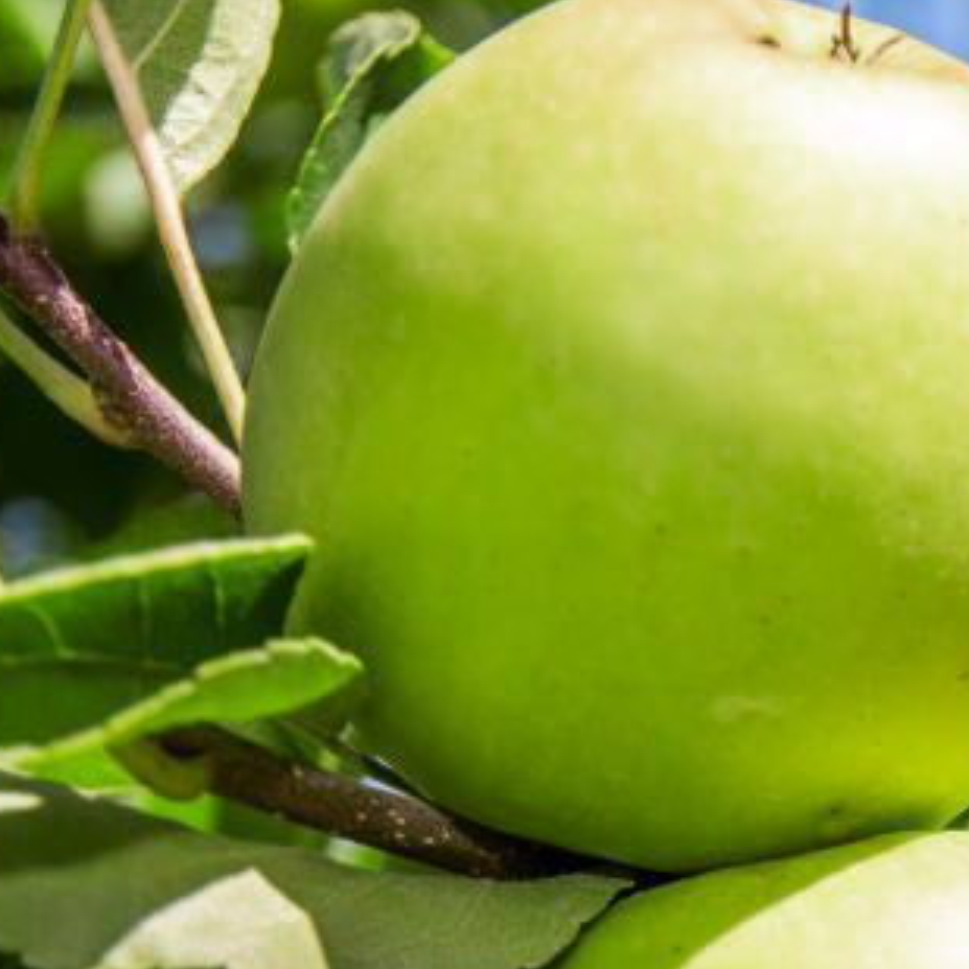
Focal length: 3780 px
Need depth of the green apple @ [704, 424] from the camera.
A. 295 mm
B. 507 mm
A
